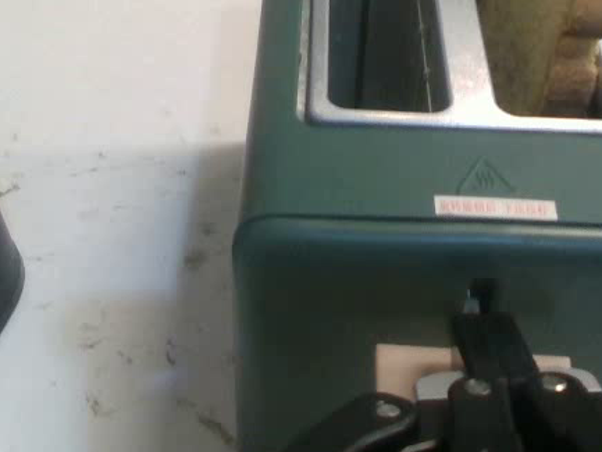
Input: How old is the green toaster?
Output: The age of the toaster cannot be determined from the photo.
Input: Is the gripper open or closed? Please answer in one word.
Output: Closed
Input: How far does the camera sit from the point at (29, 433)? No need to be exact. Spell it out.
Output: thirty-three centimetres
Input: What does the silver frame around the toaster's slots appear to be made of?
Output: The silver frame appears to be made of metal.
